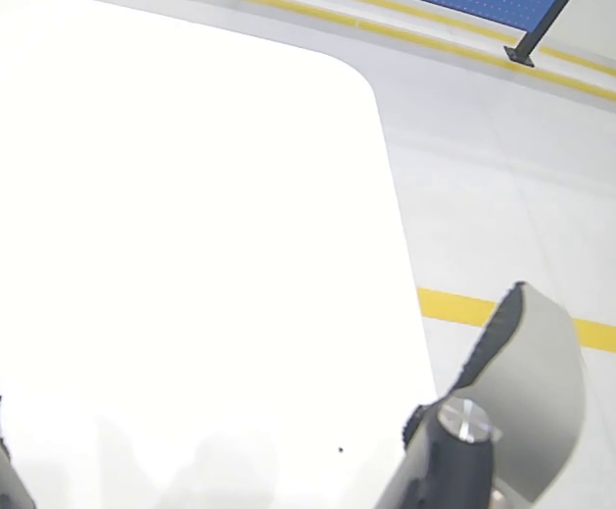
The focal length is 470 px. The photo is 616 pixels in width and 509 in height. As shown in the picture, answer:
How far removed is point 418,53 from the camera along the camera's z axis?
2328 mm

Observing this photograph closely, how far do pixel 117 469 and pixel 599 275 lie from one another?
1.808 metres

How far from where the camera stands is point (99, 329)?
221 millimetres

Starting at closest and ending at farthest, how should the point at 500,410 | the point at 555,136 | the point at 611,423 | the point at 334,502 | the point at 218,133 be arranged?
1. the point at 500,410
2. the point at 334,502
3. the point at 218,133
4. the point at 611,423
5. the point at 555,136

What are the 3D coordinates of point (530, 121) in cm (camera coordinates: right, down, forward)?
(92.6, -55.4, 221.5)

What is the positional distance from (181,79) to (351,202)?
0.165m

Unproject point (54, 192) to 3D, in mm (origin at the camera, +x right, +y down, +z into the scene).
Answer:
(-149, -38, 261)

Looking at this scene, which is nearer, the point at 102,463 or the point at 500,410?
the point at 500,410

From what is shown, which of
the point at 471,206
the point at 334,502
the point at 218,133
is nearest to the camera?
the point at 334,502

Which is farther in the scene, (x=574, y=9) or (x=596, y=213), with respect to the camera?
(x=574, y=9)

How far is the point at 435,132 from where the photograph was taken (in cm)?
194.2

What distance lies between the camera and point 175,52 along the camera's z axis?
1.273 feet

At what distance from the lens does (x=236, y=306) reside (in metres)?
0.257

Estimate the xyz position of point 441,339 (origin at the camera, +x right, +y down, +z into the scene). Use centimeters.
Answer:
(35.1, 22.9, 132.0)

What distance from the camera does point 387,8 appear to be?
2514 millimetres

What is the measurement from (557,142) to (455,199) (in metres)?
0.737

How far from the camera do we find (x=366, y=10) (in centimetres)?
245.1

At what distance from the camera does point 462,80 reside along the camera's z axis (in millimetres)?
2275

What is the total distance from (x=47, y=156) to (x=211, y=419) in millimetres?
194

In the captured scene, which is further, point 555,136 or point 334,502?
point 555,136

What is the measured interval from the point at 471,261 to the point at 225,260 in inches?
54.56

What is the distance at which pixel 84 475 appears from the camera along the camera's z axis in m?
0.178

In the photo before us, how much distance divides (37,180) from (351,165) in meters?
0.221
